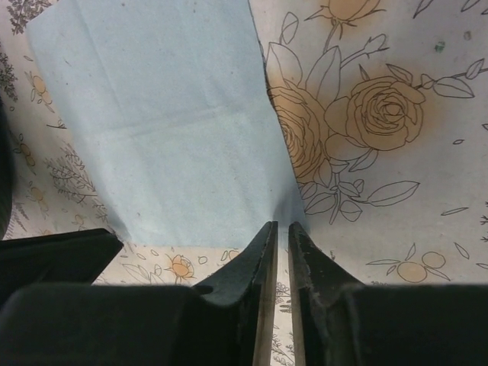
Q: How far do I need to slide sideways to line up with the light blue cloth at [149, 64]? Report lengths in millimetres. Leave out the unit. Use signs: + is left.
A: 60
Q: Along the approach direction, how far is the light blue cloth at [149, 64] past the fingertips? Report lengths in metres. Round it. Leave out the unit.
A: 0.06
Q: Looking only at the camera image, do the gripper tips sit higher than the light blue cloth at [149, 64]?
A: no
